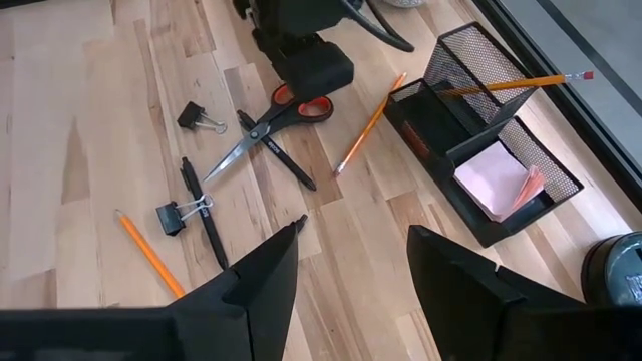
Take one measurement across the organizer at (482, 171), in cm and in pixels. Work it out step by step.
Actual span ≈ 20.7 cm
Edges: (430, 60), (545, 214)
Span in pixels = √((545 - 430)² + (214 - 60)²) = 192 px
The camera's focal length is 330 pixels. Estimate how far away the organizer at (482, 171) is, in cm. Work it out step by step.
Depth = focal length × actual span / span in pixels = 330 × 20.7 / 192 = 35.6 cm
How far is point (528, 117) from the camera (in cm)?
42.1
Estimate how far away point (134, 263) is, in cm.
33.1
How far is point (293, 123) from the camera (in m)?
0.401
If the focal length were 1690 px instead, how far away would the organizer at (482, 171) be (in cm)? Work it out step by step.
Depth = focal length × actual span / span in pixels = 1690 × 20.7 / 192 = 182.2 cm
